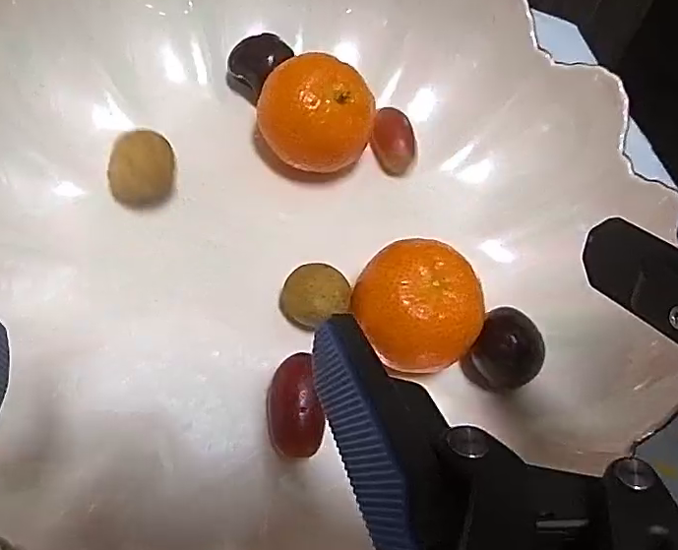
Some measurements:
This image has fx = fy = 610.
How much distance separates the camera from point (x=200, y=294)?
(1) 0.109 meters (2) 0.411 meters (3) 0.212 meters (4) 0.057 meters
(3)
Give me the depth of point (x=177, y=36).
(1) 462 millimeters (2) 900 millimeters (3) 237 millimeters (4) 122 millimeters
(3)
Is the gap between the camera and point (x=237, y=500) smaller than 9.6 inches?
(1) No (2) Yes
(2)
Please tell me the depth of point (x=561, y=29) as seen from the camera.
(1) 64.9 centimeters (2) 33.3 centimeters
(2)
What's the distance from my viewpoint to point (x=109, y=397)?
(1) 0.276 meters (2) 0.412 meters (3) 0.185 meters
(3)
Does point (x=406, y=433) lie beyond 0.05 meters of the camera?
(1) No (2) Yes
(2)
